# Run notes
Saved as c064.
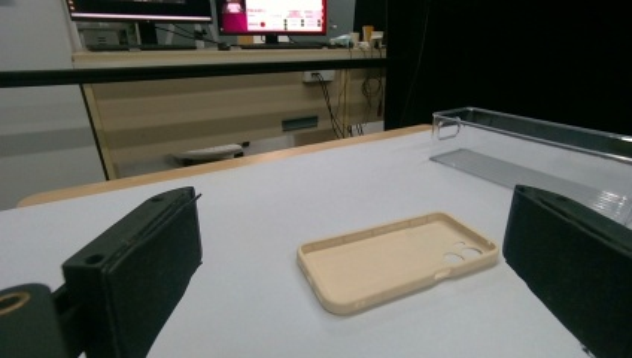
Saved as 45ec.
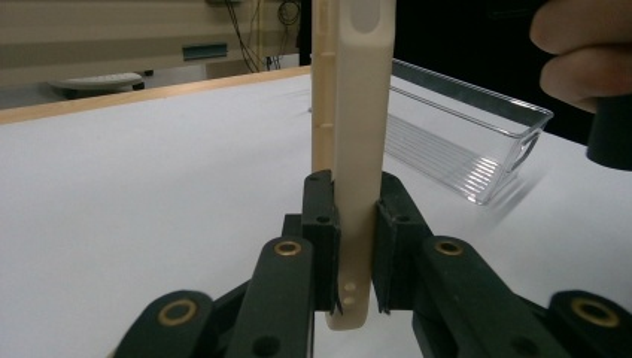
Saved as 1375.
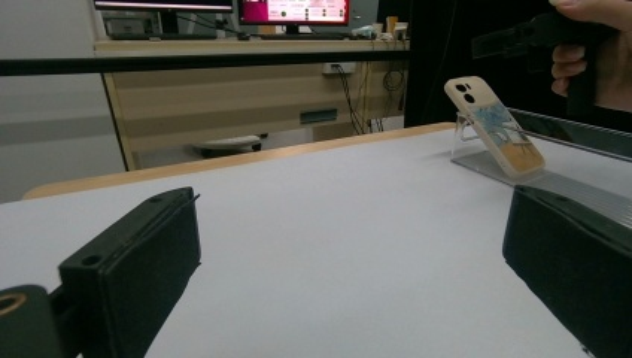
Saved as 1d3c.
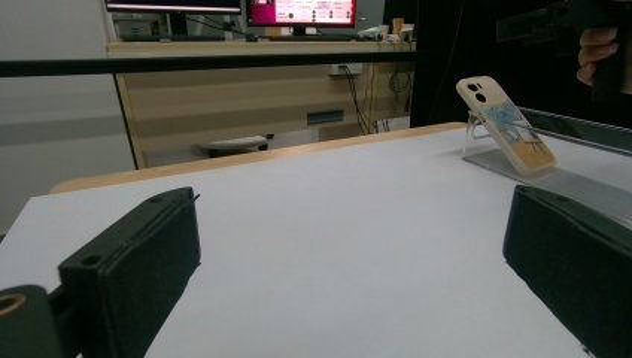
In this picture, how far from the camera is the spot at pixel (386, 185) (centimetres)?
Its depth is about 41 cm.
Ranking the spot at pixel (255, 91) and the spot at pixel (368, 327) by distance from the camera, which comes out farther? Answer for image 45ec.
The spot at pixel (255, 91) is more distant.
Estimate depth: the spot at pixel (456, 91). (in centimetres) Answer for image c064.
Its depth is about 126 cm.
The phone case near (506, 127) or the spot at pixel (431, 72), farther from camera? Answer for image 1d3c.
That's the spot at pixel (431, 72).
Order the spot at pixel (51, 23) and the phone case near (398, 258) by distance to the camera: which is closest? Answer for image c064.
The nearer one is the phone case near (398, 258).
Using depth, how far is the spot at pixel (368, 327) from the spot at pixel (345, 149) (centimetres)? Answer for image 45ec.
About 14 cm apart.
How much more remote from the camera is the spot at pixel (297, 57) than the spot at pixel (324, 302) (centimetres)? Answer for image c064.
I'd say 129 cm.
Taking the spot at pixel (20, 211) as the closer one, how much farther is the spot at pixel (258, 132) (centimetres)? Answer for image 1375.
It's 123 cm farther away.
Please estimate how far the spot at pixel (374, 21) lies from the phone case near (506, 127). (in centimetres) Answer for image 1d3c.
roughly 278 cm
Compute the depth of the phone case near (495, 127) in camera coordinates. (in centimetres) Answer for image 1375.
It's about 44 cm away.
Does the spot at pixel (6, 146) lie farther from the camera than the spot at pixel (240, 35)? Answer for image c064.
No.
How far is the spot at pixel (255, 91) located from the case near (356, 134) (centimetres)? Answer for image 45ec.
42 cm or so.
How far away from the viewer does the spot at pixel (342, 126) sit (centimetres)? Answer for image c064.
Its depth is about 185 cm.
